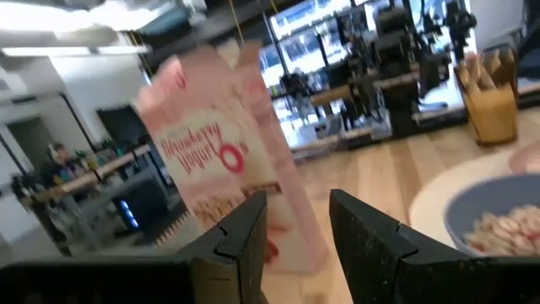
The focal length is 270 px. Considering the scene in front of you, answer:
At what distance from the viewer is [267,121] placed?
1.083ft

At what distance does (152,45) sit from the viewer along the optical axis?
214.44 inches

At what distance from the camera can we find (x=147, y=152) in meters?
4.511

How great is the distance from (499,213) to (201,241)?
34.9 centimetres

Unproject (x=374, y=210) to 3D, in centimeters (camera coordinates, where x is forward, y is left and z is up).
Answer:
(8.4, -3.1, -1.7)

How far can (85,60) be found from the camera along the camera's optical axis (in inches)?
185.89

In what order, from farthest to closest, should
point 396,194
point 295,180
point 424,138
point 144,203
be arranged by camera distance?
1. point 144,203
2. point 424,138
3. point 396,194
4. point 295,180

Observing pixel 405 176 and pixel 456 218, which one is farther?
pixel 405 176

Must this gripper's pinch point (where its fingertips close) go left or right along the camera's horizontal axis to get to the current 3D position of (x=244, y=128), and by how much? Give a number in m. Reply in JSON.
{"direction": "left", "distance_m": 0.044}

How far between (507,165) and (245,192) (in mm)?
417

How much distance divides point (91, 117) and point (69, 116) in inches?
12.15

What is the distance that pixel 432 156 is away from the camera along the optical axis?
572 millimetres

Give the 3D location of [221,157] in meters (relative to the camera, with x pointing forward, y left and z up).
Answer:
(0.360, 0.067, -0.003)

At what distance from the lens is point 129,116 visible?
453.3cm

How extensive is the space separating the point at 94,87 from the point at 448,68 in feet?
18.405

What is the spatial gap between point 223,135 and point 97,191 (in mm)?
4284

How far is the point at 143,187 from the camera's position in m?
3.811

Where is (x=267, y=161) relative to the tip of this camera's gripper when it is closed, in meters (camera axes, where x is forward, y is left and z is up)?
(0.222, 0.016, 0.011)

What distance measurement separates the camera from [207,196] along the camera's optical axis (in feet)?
1.333

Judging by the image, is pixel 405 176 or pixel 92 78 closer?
pixel 405 176

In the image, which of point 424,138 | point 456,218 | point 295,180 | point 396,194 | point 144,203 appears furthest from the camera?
point 144,203

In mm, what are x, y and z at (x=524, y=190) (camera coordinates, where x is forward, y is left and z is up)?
(282, -263, -36)

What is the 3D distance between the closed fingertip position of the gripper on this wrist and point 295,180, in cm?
25.2

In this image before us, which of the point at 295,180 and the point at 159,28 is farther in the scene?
the point at 159,28

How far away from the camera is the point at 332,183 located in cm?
61.2

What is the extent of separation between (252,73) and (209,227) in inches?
10.08

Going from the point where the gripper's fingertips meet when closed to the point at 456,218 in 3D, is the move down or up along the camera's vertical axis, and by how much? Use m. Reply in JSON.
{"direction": "down", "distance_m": 0.047}
